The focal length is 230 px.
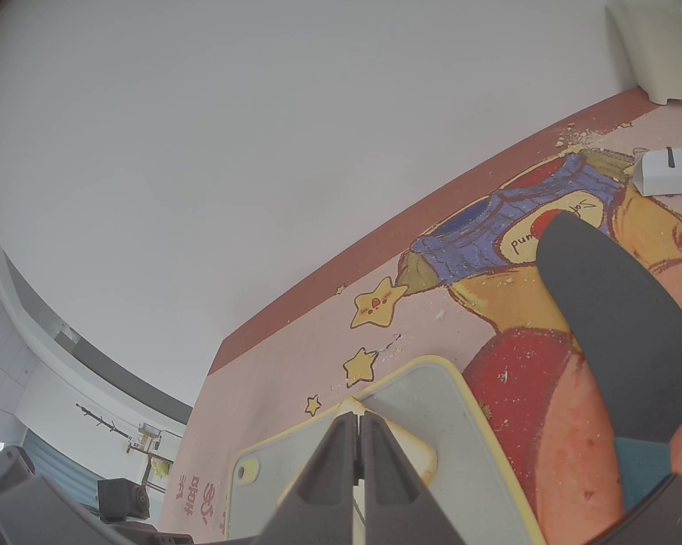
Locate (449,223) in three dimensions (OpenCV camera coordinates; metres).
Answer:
(0.113, -0.053, 0.226)

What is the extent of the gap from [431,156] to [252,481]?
16.39 inches

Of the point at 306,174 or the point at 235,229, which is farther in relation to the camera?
the point at 235,229

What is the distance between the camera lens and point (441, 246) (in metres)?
0.211

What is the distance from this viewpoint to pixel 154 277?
447mm

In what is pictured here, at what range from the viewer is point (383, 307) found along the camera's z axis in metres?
0.208

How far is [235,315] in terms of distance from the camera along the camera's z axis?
49.4 centimetres

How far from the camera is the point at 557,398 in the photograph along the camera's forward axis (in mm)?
68

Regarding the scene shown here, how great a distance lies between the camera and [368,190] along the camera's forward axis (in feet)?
1.021

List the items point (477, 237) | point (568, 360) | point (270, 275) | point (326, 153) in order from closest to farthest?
point (568, 360)
point (477, 237)
point (326, 153)
point (270, 275)

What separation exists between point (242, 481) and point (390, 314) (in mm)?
222

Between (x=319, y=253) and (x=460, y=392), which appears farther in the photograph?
(x=319, y=253)

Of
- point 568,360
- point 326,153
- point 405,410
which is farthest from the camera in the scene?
point 326,153

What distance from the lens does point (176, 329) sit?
0.558m

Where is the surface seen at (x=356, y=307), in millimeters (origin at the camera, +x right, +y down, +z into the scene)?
(16, 36, 239)

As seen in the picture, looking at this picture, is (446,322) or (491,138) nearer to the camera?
(446,322)

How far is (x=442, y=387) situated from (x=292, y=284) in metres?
0.345

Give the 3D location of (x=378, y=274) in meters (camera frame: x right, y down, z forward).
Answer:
(0.041, 0.002, 0.254)

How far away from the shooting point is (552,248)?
119mm

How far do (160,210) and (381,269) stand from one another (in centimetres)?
39.3

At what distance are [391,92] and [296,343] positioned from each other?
32.7 cm

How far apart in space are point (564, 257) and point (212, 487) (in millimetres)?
412

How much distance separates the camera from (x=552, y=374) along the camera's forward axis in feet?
0.254
